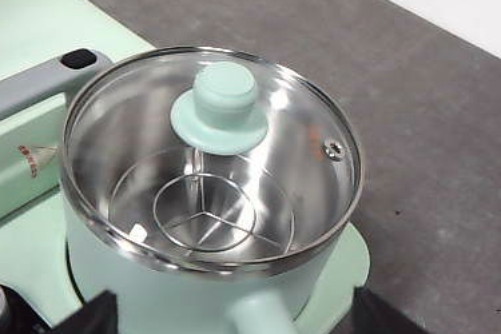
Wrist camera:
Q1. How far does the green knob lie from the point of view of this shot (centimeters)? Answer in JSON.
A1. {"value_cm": 28.4}

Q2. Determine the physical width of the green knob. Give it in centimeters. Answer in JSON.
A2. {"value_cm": 4.4}

